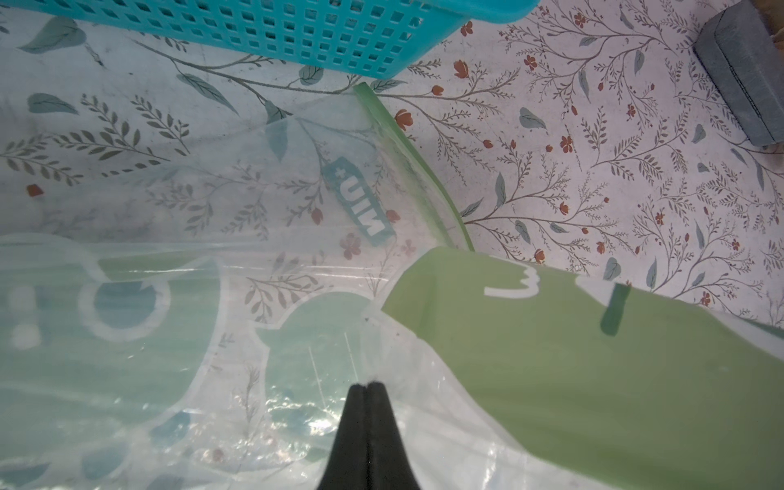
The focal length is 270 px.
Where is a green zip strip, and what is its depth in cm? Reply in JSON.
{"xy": [363, 90], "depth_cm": 20.4}
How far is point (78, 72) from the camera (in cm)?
16.0
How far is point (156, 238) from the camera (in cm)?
16.4
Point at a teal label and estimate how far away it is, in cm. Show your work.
Location: (344, 177)
Edge pixels: (345, 210), (372, 193)
Apparent span = √((372 - 345)² + (210 - 193)²) = 32 px
True span ≈ 2.3 cm
Distance = focal length · true span / apparent span = 270 · 2.3 / 32 = 19.4 cm
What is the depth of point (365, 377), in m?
0.19
